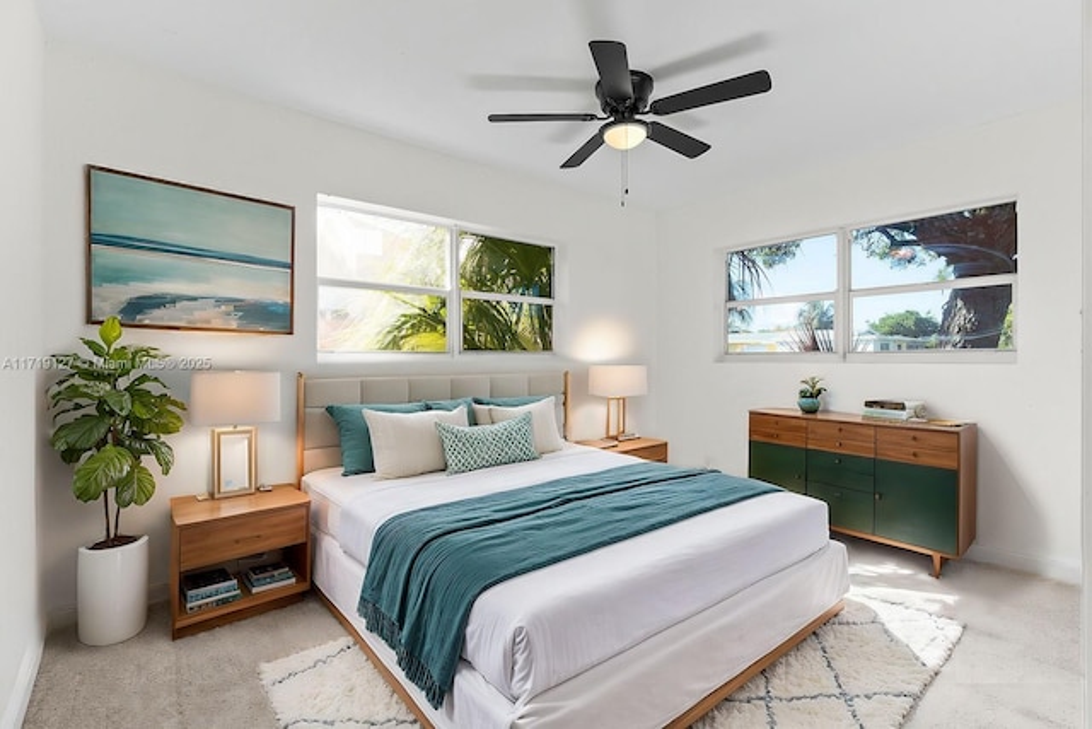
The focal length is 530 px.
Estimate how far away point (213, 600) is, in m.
2.488
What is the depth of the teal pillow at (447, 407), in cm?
345.0
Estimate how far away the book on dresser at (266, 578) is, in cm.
269.9
